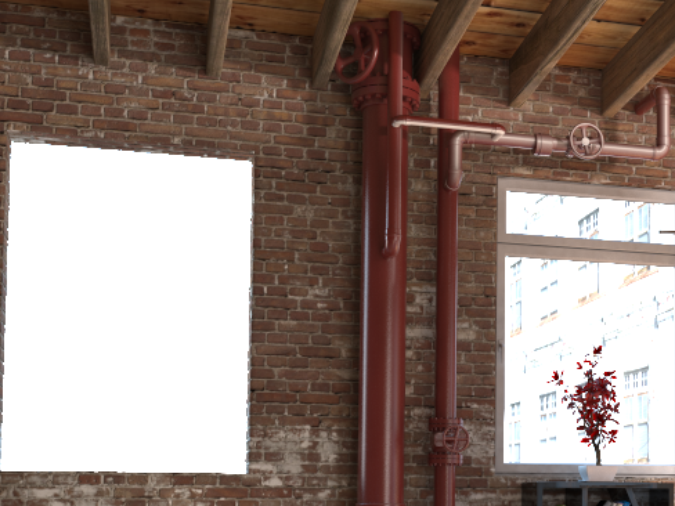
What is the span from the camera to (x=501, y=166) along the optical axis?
289 inches

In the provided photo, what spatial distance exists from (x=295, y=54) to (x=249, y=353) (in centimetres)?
172

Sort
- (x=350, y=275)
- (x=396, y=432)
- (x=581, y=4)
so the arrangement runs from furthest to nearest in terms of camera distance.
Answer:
(x=350, y=275) → (x=396, y=432) → (x=581, y=4)

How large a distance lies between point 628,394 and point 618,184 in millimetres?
1305

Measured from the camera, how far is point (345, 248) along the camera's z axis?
23.3 feet

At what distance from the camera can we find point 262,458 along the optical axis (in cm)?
681

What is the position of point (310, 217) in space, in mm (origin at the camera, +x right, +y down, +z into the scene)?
(-149, -192, 7117)

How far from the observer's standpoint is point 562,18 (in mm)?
6512

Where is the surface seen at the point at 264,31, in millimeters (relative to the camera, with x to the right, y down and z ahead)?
(-396, -1228, 7261)

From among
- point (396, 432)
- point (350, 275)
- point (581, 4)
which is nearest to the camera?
point (581, 4)

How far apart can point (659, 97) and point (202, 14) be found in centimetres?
262

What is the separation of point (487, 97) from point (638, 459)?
7.77 ft

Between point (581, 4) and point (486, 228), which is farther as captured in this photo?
point (486, 228)

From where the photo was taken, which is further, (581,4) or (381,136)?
(381,136)

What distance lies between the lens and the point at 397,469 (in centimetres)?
661

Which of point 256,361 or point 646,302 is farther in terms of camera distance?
point 646,302

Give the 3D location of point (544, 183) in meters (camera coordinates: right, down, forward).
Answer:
(1.25, -0.43, 7.45)

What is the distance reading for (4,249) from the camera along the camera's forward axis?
6.94m

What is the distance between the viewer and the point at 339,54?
711cm

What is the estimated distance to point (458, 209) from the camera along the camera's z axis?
726 centimetres

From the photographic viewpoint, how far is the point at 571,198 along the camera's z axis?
7.48 m

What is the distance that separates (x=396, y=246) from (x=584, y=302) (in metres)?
1.40

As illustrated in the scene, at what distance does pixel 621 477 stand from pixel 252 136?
2924 mm
